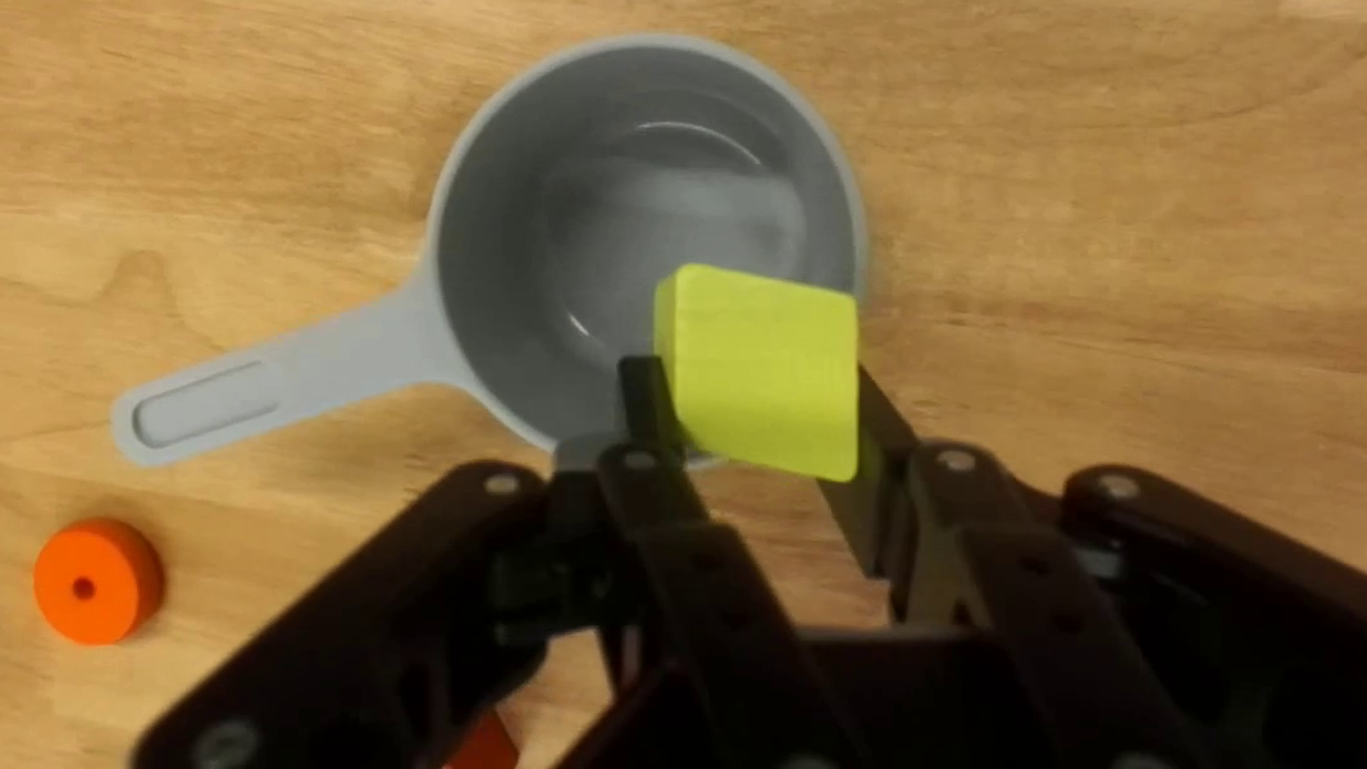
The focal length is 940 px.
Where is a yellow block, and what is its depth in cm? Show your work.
Position in the image: (755, 335)
Opposite edges: (658, 351), (858, 390)
Size in pixels = √((858 − 658)² + (390 − 351)²) = 204 px
Actual size ≈ 3.3 cm
Distance from the camera = focal length × actual size / size in pixels = 940 × 3.3 / 204 = 15.2 cm
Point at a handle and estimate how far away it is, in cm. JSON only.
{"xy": [379, 347], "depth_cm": 19.4}
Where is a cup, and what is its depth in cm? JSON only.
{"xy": [647, 162], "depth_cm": 23.6}
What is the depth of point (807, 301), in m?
0.158
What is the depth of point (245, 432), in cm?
20.3
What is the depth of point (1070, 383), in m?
0.223
